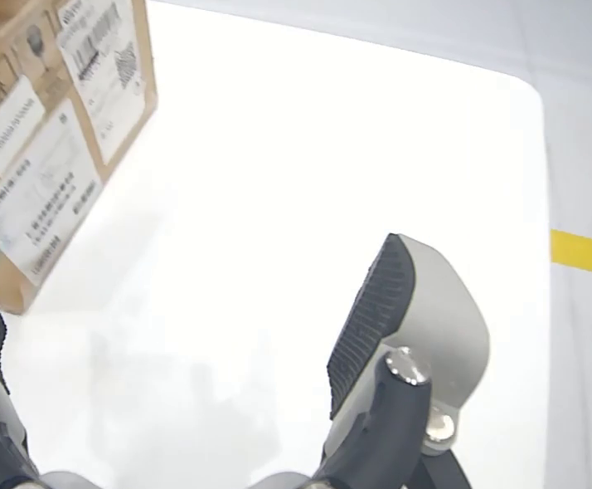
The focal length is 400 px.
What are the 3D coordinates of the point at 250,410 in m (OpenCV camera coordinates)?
(-0.029, 0.105, 0.257)

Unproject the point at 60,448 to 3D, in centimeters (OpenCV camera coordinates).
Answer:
(-14.1, 12.7, 22.6)

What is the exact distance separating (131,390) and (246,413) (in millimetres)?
74

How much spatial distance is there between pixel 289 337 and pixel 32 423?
0.570ft

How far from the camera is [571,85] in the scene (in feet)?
4.58

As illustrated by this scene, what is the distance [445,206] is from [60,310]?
30.4cm

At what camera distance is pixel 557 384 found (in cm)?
88.2

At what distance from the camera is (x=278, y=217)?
1.049 ft

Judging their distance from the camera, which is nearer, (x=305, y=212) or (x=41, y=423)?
(x=41, y=423)

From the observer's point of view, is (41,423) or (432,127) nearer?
(41,423)

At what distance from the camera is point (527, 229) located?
35.1 cm

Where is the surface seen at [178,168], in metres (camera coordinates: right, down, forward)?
(-0.097, -0.060, 0.326)

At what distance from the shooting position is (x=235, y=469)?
24.2 centimetres

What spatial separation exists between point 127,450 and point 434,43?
4.940 feet

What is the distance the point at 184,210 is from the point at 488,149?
27.0 centimetres

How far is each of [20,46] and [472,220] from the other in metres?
0.33

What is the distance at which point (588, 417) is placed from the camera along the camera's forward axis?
86.4 centimetres

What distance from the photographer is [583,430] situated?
851 millimetres

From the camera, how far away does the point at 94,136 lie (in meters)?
0.27

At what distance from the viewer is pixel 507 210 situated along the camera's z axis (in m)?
0.36
